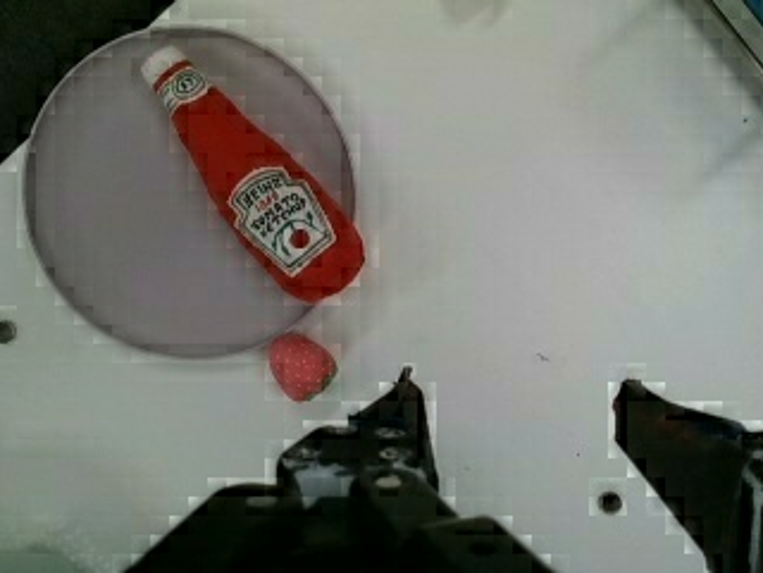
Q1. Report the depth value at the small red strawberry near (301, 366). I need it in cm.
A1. Approx. 51.7 centimetres.

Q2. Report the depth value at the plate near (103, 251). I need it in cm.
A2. Approx. 54.4 centimetres.

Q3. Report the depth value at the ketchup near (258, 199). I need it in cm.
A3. Approx. 48.8 centimetres.

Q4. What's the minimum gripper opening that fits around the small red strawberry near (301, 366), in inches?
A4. Approx. 1.9 inches.

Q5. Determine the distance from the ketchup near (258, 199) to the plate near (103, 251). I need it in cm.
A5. Approx. 13.9 centimetres.

